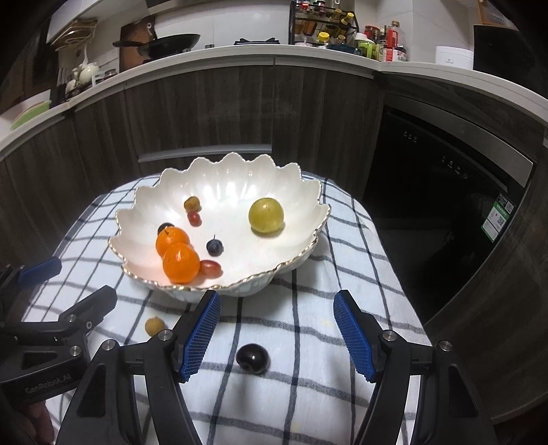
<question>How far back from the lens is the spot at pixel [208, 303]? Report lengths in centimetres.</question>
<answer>10.2</answer>
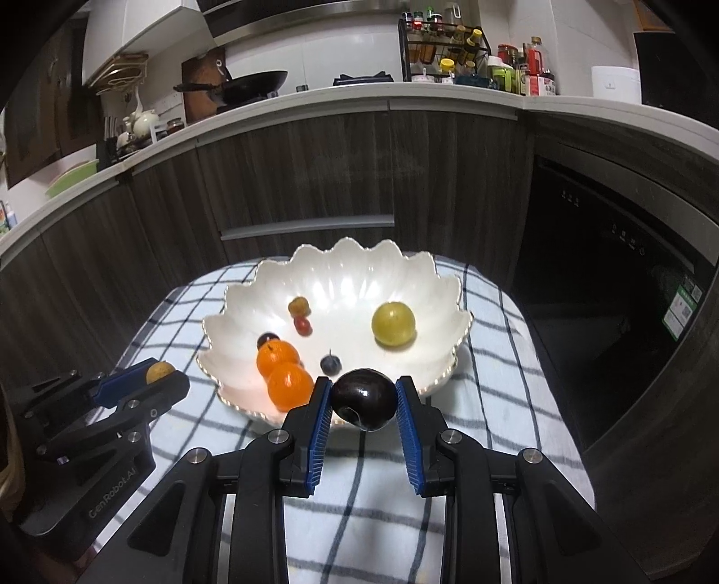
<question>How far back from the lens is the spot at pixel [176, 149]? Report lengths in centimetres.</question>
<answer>63.2</answer>
